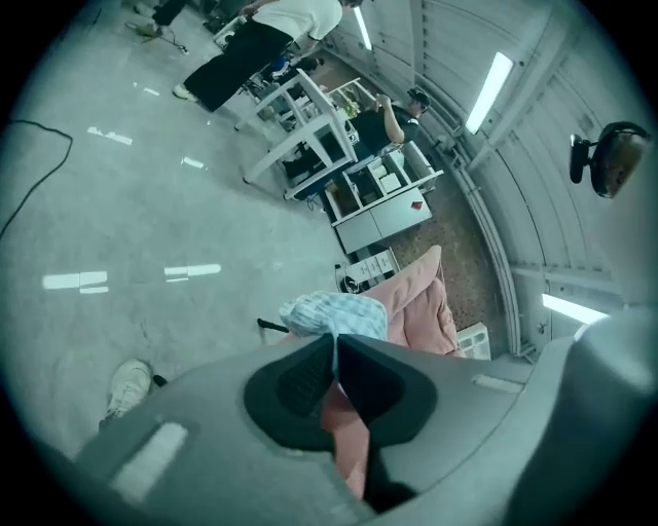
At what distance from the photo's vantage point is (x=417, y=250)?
2742mm

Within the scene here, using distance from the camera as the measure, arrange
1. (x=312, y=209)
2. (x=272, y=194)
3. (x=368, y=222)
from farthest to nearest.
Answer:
(x=368, y=222) → (x=312, y=209) → (x=272, y=194)

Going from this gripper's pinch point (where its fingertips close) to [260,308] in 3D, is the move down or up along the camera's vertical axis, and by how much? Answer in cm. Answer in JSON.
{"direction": "down", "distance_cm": 22.1}

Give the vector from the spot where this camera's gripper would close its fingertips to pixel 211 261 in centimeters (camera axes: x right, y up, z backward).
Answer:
(-56.6, 3.5, -50.5)

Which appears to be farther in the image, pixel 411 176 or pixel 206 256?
pixel 411 176

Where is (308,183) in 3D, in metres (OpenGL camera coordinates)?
(-0.218, 0.708, -1.389)

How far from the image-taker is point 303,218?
1.744m

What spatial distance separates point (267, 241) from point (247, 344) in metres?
0.670

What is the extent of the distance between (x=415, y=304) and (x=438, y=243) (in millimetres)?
2715

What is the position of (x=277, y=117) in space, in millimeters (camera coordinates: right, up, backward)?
(-1088, 2791, -2369)

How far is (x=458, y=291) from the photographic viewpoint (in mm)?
2465

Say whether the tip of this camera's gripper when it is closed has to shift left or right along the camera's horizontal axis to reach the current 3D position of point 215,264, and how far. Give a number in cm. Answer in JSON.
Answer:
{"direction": "left", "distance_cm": 55.4}

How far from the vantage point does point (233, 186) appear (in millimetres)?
903

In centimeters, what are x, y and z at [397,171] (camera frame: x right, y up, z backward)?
(110.9, 147.1, -232.4)

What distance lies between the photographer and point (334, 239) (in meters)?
2.491

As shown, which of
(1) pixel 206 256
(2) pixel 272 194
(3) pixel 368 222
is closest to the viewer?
(1) pixel 206 256

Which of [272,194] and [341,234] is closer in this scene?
[272,194]

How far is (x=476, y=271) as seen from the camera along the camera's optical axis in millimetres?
2325

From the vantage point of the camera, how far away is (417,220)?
2181mm

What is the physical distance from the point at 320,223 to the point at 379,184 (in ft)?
3.937

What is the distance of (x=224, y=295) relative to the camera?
61.8 cm

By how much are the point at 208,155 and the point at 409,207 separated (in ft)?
8.196

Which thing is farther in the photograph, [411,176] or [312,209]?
[411,176]

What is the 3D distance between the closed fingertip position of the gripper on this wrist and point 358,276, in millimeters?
2552

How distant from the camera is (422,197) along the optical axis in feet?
6.996

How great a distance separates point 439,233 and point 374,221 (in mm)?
1357

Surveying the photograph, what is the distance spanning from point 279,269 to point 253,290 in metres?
0.280
